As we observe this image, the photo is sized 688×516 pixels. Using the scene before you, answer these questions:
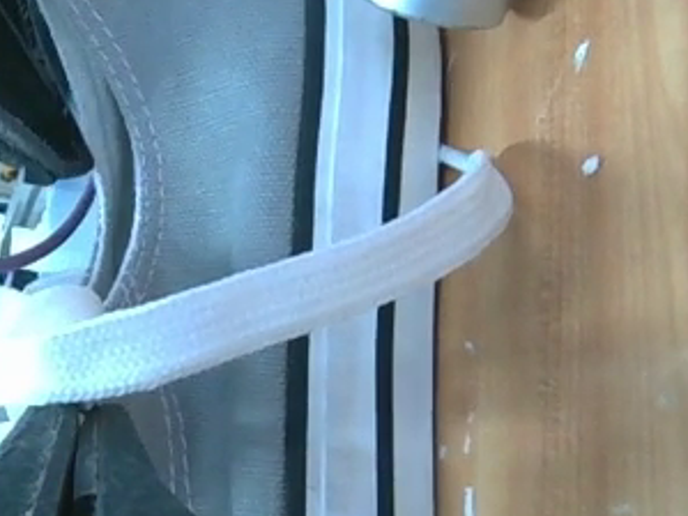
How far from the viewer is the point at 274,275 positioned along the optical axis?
0.129m

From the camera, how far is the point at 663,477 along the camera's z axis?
0.408 feet

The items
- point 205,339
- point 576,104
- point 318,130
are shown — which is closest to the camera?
point 205,339

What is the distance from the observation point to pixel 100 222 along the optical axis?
0.567ft

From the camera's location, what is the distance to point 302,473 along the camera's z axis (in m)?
0.158

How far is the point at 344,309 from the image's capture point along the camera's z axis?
13.1cm

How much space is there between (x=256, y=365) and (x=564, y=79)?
0.206ft

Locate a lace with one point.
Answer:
[261, 289]

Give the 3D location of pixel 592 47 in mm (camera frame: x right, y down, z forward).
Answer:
(33, -29, 150)

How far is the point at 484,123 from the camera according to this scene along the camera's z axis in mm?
175

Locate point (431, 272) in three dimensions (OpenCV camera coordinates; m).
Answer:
(0.011, 0.002, 0.139)

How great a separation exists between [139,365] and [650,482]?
0.063 meters

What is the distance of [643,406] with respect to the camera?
0.425 feet

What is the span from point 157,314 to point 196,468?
4.1 centimetres

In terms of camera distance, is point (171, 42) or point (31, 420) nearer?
point (31, 420)

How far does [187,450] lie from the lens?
0.156 meters

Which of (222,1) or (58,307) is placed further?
(222,1)

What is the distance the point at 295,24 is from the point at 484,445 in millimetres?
78
